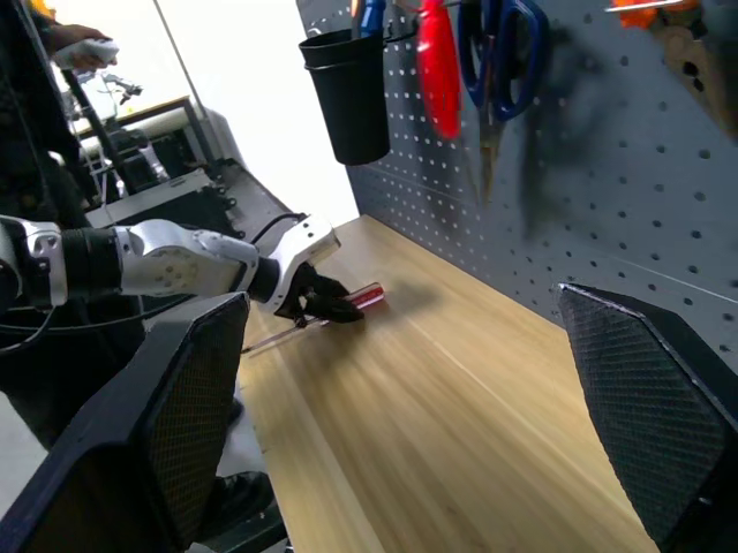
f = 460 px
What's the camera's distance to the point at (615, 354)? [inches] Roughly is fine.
About 3 in.
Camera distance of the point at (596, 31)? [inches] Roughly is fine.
About 10 in.
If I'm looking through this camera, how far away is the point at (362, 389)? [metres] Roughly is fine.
About 0.45 m.
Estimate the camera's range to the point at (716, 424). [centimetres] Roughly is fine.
About 6 cm.
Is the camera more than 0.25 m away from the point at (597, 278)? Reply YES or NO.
YES.
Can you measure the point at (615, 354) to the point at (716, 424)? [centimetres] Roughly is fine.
About 2 cm.
